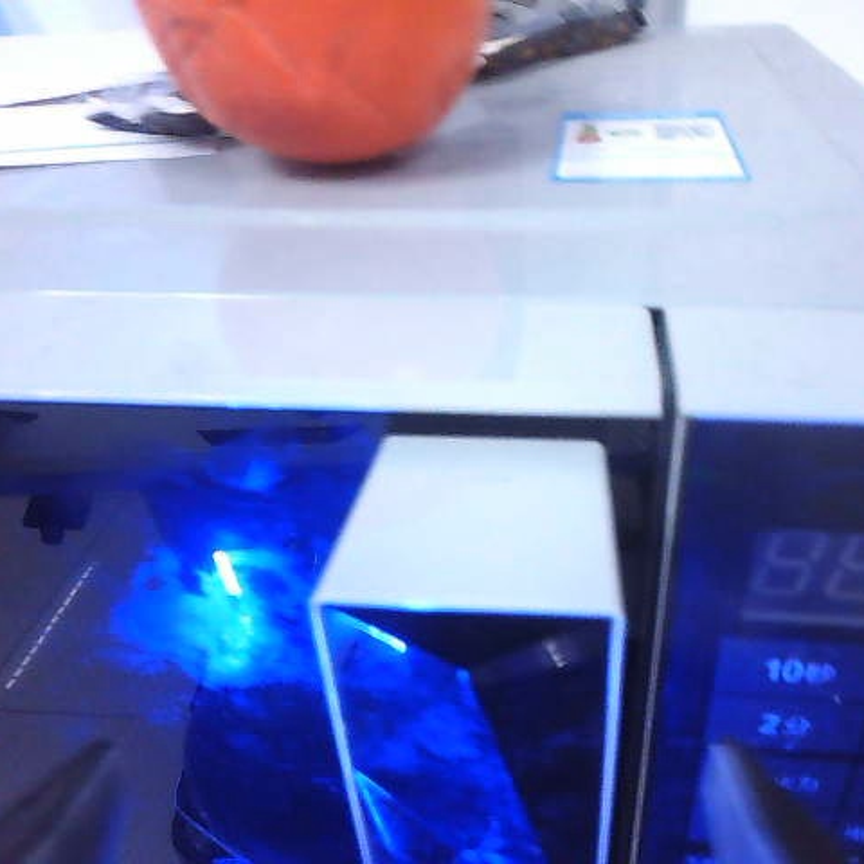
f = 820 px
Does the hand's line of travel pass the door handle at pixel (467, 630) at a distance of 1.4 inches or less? yes
